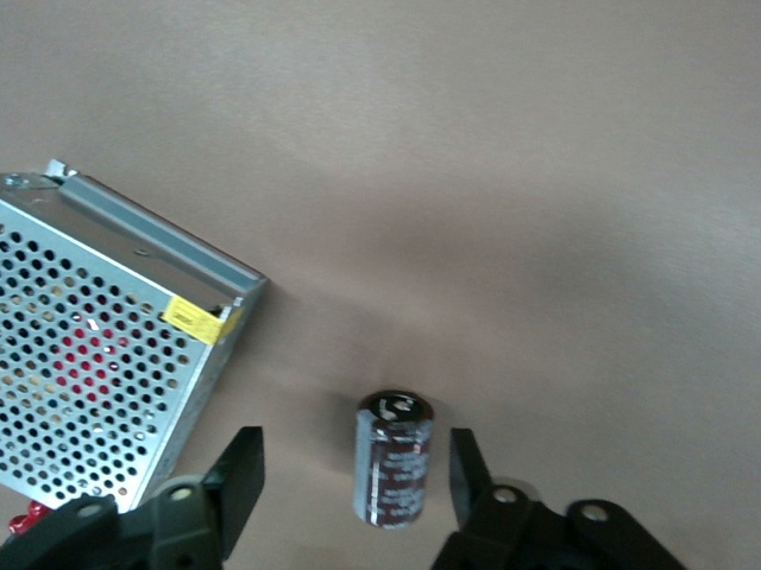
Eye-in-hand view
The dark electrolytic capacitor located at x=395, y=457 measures 0.029 m across.
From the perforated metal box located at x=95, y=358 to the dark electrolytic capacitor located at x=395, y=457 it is 0.113 m.
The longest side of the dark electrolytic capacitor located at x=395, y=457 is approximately 0.053 m.
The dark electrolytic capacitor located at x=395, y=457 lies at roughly 0.172 m from the camera.
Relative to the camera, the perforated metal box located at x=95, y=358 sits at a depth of 0.161 m.
